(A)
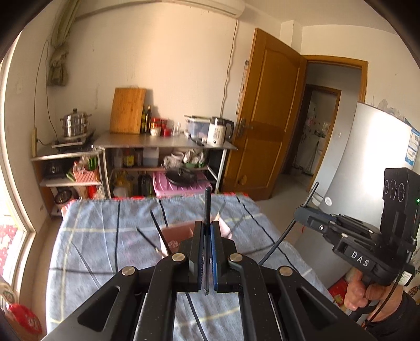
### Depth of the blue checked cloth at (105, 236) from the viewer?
15.8 inches

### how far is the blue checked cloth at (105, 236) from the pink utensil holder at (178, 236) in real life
10.3 inches

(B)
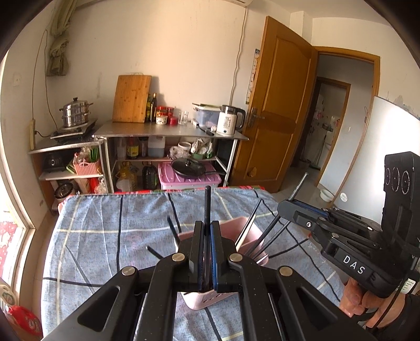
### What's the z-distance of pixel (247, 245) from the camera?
10.7 inches

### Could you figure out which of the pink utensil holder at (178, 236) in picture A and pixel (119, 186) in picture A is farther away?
Pixel (119, 186) in picture A

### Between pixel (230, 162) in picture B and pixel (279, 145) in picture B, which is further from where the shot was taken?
Pixel (279, 145) in picture B

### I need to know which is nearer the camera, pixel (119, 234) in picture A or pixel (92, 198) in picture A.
Pixel (119, 234) in picture A

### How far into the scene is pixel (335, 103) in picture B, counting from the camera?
88.7 inches

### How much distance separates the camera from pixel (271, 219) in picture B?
20.2 inches

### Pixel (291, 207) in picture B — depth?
5.6 inches

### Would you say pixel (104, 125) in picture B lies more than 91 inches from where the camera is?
No

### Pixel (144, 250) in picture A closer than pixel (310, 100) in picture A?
Yes

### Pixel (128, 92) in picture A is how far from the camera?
46.9 inches

